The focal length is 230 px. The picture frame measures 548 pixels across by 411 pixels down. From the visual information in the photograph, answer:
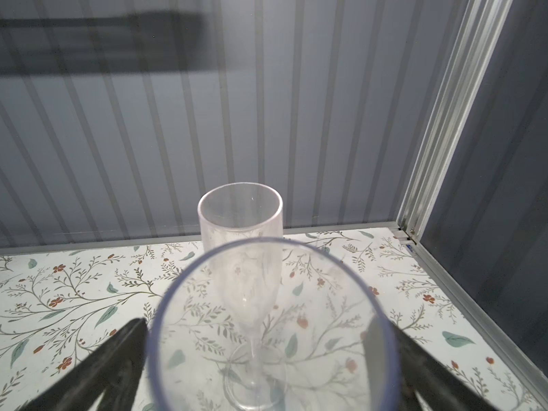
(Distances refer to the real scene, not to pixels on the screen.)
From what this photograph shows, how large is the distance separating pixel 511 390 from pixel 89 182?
63.2 cm

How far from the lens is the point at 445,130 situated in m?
0.405

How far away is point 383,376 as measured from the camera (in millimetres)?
75

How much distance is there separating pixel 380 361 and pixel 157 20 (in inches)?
15.98

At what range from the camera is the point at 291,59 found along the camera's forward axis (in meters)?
0.343

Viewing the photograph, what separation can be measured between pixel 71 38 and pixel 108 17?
60 mm

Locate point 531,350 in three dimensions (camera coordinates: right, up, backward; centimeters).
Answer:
(33.3, -17.5, -32.3)

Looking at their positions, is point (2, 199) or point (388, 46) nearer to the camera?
point (388, 46)

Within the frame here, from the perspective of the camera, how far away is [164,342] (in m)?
0.084

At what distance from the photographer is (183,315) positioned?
9.9cm

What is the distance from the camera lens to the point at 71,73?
0.313m

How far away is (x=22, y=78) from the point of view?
1.009 feet

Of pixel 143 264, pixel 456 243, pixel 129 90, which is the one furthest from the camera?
pixel 456 243

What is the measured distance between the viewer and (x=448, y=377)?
0.218 feet

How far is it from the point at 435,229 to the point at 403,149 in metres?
0.160

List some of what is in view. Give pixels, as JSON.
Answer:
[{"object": "upright flute", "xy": [243, 274]}]

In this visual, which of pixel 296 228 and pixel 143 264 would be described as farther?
pixel 296 228

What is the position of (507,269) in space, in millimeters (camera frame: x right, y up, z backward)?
(324, -82, -343)
